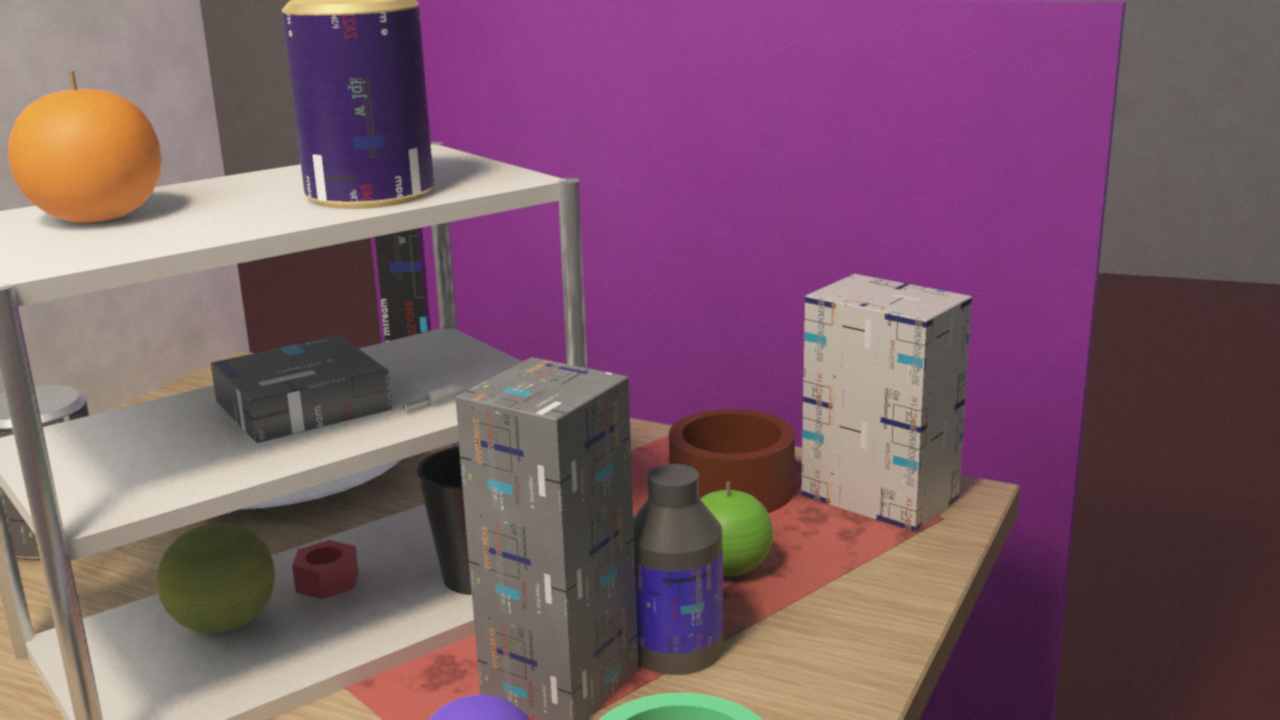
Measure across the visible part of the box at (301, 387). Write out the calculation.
Actual size ≈ 10.5 cm
Endpoints: (220, 405), (387, 369)
Apparent size = √((387 - 220)² + (405 - 369)²) = 171 px
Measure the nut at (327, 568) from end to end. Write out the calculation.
Actual size ≈ 4.2 cm
Endpoints: (293, 573), (357, 565)
Apparent size = √((357 - 293)² + (573 - 565)²) = 64 px
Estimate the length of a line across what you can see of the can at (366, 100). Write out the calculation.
Actual size ≈ 7.2 cm
Endpoints: (294, 107), (426, 96)
Apparent size = √((426 - 294)² + (107 - 96)²) = 132 px
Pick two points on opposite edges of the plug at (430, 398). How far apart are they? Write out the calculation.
Actual size ≈ 3.9 cm
Endpoints: (403, 407), (462, 388)
Apparent size = √((462 - 403)² + (407 - 388)²) = 62 px
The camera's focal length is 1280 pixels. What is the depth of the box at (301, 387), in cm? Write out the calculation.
Depth = focal length × actual size / apparent size = 1280 × 10.5 / 171 = 78.6 cm
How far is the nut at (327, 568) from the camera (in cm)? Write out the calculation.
Depth = focal length × actual size / apparent size = 1280 × 4.2 / 64 = 84.0 cm
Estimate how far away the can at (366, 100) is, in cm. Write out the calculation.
Depth = focal length × actual size / apparent size = 1280 × 7.2 / 132 = 69.8 cm
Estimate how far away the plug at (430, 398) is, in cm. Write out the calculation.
Depth = focal length × actual size / apparent size = 1280 × 3.9 / 62 = 80.5 cm
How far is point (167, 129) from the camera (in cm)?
120.8
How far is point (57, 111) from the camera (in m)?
0.661
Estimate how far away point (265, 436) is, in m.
0.746
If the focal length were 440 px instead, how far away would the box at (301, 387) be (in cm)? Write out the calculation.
Depth = focal length × actual size / apparent size = 440 × 10.5 / 171 = 27.0 cm
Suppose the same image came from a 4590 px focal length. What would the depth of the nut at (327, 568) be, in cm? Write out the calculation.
Depth = focal length × actual size / apparent size = 4590 × 4.2 / 64 = 301.2 cm
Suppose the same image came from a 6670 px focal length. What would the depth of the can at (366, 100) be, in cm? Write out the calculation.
Depth = focal length × actual size / apparent size = 6670 × 7.2 / 132 = 363.8 cm
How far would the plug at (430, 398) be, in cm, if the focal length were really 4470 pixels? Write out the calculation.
Depth = focal length × actual size / apparent size = 4470 × 3.9 / 62 = 281.2 cm
